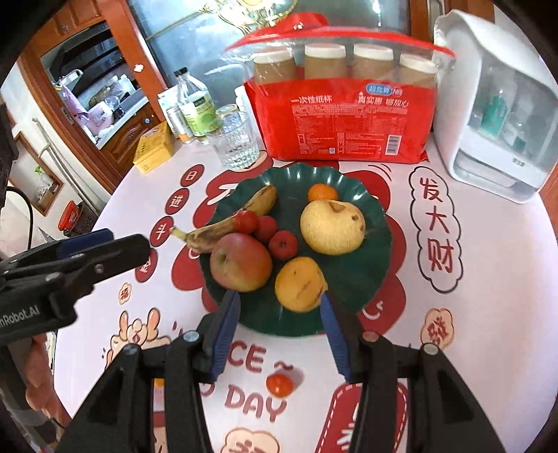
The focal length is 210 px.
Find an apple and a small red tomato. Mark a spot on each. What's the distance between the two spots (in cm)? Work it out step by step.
Apple: at (241, 265), depth ≈ 20.8 cm
Small red tomato: at (247, 224), depth ≈ 24.1 cm
Gap in the image plane ≈ 4.3 cm
Depth gap = 24.1 - 20.8 = 3.3 cm
Distance = √(gap in the image plane² + depth gap²) = √(4.3² + 3.3²) = 5.4 cm
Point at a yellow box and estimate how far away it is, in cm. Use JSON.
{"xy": [156, 147], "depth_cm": 42.3}
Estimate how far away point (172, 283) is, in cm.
28.1
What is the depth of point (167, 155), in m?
0.45
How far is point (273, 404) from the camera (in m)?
0.18
